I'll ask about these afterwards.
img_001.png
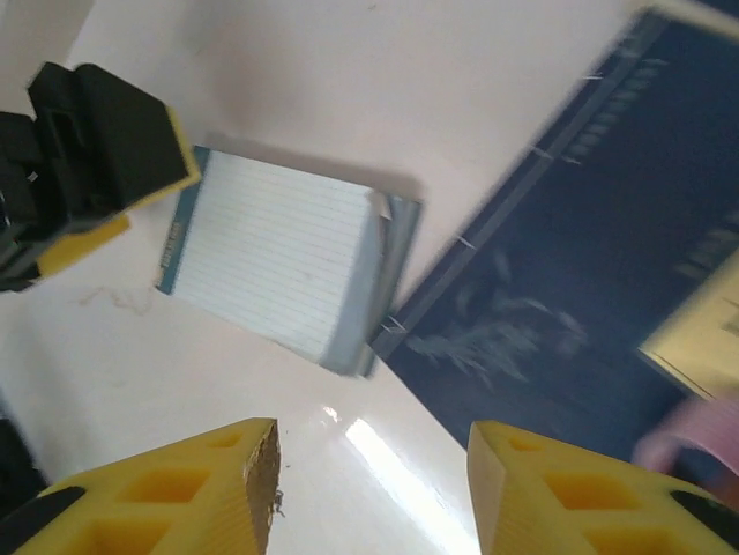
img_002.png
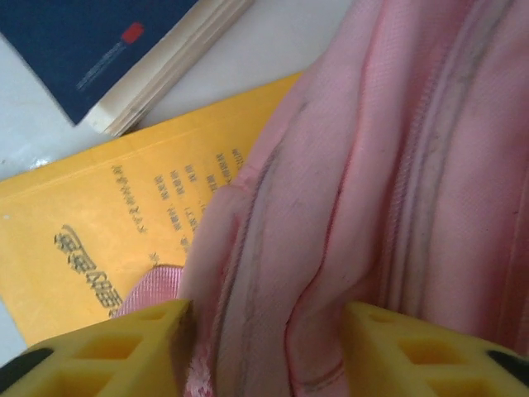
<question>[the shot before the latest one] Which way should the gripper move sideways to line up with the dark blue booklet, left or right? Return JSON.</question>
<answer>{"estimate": "right"}</answer>
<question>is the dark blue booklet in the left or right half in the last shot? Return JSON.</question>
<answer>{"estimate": "left"}</answer>
